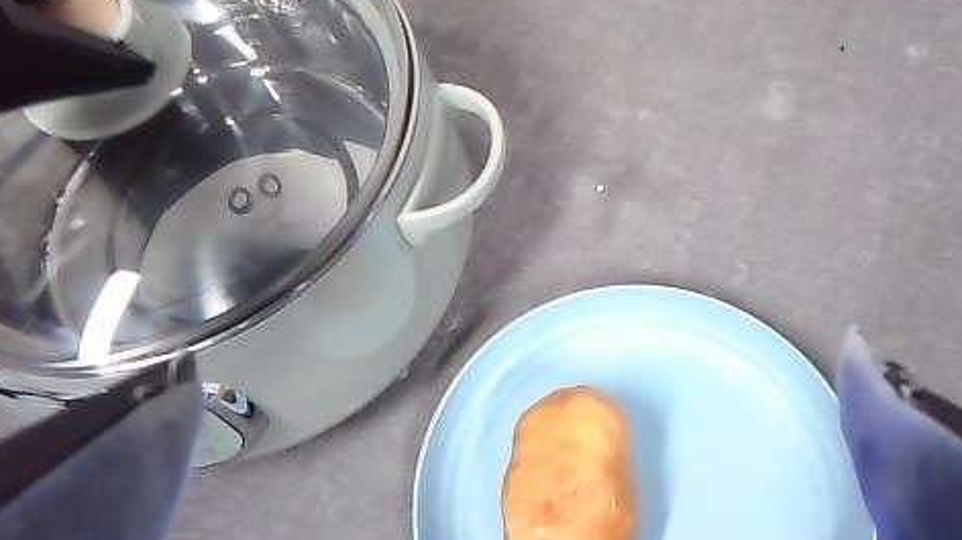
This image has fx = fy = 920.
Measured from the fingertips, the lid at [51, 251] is 40.0 cm away.
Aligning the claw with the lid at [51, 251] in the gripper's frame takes 23.5 cm to the left and 11.7 cm down.
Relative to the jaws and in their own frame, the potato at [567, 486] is 1.7 cm to the right, 17.3 cm down and 19.2 cm forward.
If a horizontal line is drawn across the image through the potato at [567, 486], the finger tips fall above it.
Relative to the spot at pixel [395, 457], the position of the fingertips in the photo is higher.
